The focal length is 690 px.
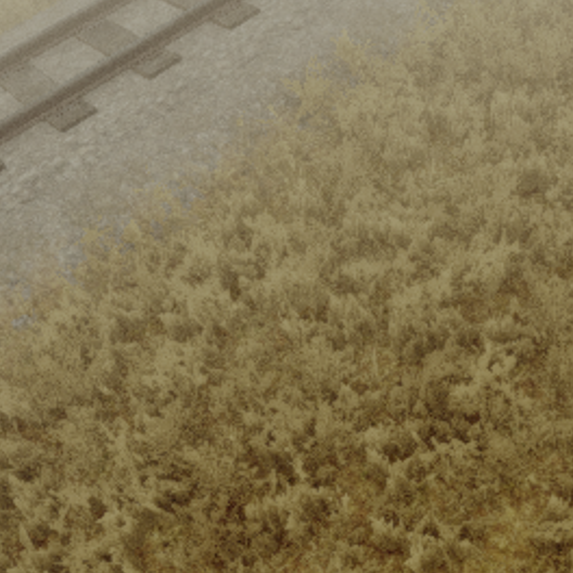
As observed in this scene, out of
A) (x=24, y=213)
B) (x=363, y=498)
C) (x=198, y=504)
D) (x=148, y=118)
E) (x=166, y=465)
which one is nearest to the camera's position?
(x=198, y=504)

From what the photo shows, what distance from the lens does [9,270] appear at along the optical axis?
7.42 metres

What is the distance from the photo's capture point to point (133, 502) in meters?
5.20

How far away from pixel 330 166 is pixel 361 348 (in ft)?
8.52

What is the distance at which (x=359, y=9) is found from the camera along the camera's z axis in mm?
9336

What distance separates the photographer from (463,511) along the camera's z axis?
182 inches

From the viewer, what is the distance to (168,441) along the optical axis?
542 centimetres

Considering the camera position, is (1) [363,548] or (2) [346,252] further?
(2) [346,252]

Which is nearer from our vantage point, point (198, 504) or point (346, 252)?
point (198, 504)

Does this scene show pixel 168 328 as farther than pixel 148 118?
No

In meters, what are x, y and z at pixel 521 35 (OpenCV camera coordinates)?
(2.91, -2.96, 9.03)

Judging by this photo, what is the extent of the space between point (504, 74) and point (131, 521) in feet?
19.6

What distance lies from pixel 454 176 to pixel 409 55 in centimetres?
178

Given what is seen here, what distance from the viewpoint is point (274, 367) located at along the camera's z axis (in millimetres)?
6233

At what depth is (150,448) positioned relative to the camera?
5.62 m

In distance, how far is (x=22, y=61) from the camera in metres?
10.1

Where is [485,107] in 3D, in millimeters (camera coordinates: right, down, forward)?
(2104, -1795, 7615)

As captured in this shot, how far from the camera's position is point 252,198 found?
298 inches

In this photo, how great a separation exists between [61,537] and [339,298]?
322 cm

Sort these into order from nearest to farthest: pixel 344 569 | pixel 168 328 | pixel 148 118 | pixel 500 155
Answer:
pixel 344 569 < pixel 168 328 < pixel 500 155 < pixel 148 118

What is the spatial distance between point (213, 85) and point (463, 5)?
3.08m

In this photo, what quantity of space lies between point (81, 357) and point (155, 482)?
6.22 feet

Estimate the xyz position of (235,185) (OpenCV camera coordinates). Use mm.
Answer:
(-520, -1015, 7985)
